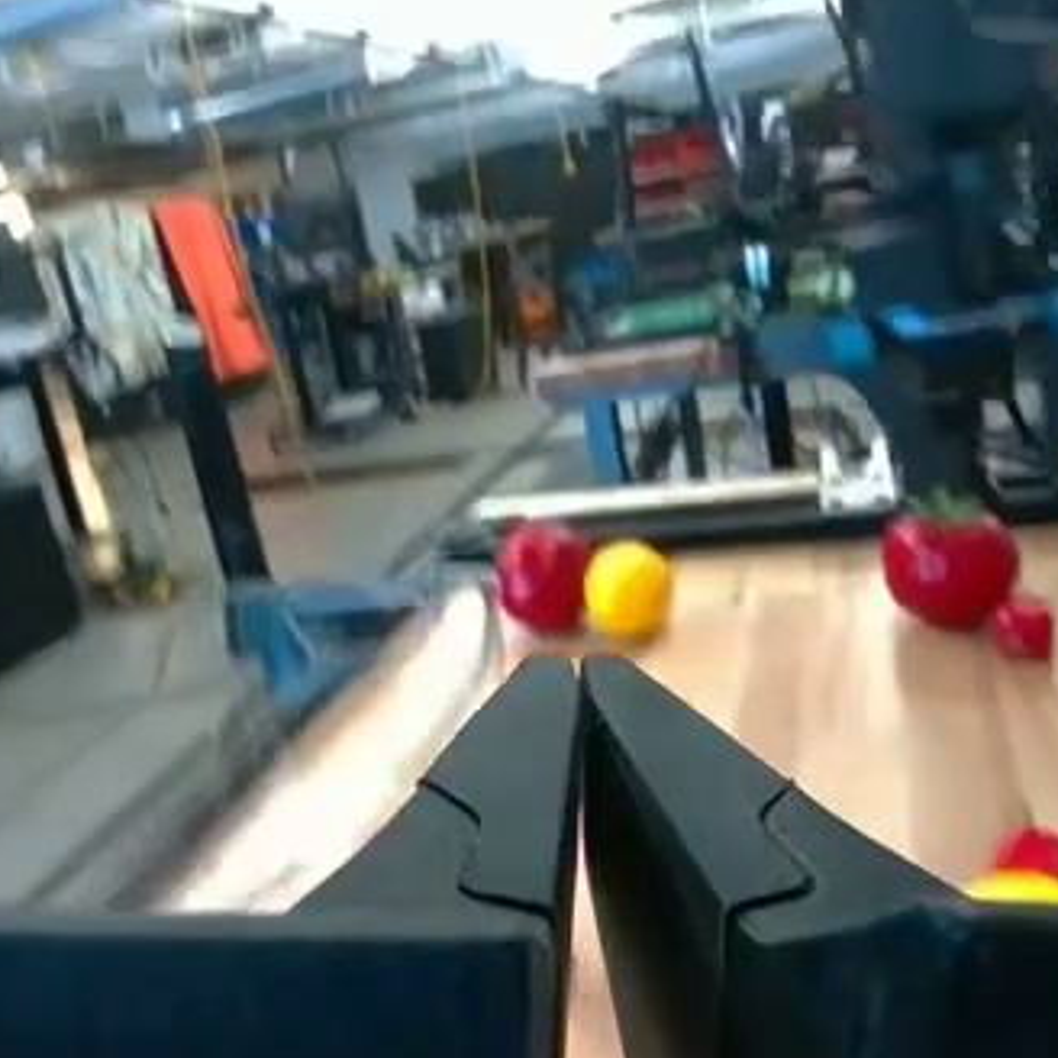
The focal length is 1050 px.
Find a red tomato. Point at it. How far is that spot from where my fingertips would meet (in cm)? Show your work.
Where the fingertips would meet: at (584, 707), depth ≈ 11.0 cm
Red tomato: at (949, 559), depth ≈ 53.7 cm
Ahead = object depth - fingertip depth = 53.7 - 11.0 = 42.7 cm
Right of the fingertips ≈ 22.8 cm
Down from the fingertips ≈ -0.1 cm
Distance = sqrt(ahead^2 + right^2 + down^2) = sqrt(42.7^2 + 22.8^2 + (-0.1)^2) = 48.4 cm
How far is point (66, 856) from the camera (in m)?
2.264
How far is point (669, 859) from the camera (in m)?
0.070
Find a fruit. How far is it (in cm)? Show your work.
Pixel: (627, 569)
Edge pixels: (627, 543), (627, 637)
Span in pixels = 637 - 543 = 94 px
Real span ≈ 5.8 cm
Distance = focal length * real span / span in pixels = 1050 * 5.8 / 94 = 64.8 cm
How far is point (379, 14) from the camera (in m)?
4.595
